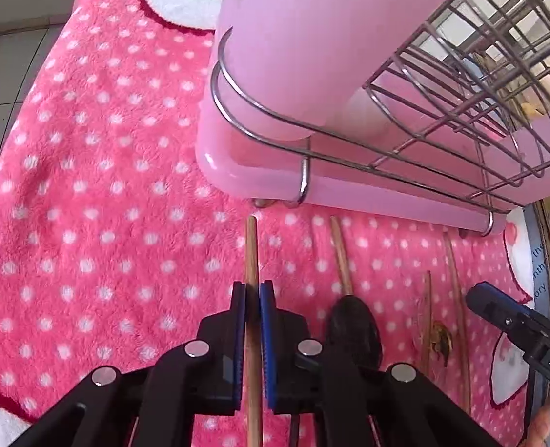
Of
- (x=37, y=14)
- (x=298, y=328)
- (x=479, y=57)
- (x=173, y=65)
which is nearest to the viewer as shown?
(x=298, y=328)

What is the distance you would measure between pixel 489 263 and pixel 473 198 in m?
0.089

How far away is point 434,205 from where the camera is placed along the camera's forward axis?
18.3 centimetres

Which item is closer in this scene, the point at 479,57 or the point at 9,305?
the point at 9,305

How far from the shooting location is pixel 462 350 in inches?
7.80

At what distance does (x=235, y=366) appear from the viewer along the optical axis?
73 millimetres

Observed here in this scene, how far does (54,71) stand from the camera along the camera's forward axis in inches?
5.24

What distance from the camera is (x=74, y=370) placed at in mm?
104

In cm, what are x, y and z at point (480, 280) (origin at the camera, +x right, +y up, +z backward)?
(18.8, -5.2, -22.4)

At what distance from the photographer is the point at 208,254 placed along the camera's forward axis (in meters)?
0.149

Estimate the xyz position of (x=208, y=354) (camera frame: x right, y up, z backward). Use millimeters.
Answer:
(-17, -35, -74)

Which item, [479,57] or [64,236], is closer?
[64,236]

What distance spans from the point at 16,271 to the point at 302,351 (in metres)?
0.136

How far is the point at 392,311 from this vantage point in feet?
0.614

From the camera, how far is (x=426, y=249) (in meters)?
0.215

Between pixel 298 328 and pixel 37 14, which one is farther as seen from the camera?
pixel 37 14

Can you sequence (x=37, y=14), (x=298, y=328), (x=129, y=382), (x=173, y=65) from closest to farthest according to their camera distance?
1. (x=129, y=382)
2. (x=298, y=328)
3. (x=173, y=65)
4. (x=37, y=14)

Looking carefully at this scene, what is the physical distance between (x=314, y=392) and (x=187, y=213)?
0.363 ft

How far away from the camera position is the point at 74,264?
0.118m

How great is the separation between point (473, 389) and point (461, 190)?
0.178 metres

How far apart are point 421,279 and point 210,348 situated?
182mm

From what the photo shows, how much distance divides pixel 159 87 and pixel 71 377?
0.545 feet

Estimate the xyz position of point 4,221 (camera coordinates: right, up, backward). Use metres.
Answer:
(-0.136, 0.000, -0.106)
